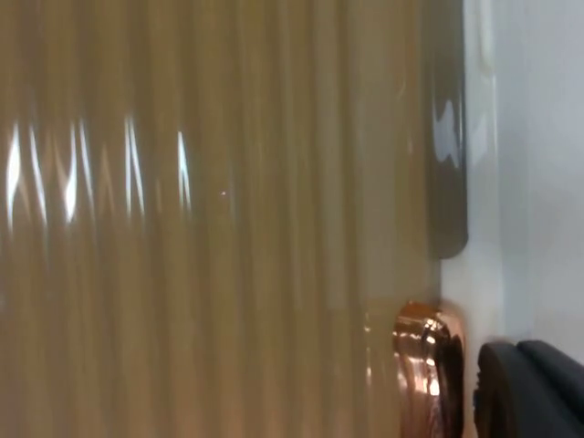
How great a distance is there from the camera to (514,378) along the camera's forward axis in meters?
0.10

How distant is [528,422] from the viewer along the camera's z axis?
0.279ft

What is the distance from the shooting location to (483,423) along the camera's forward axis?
4.54 inches

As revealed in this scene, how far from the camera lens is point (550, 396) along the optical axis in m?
0.09

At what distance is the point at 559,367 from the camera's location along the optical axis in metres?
0.10

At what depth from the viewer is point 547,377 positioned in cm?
10.1

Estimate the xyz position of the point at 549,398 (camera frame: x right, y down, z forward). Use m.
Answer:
(0.042, 0.028, 0.093)

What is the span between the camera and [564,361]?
0.349 ft

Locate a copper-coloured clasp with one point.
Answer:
[424, 370]

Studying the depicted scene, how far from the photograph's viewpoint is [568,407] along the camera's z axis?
0.09m
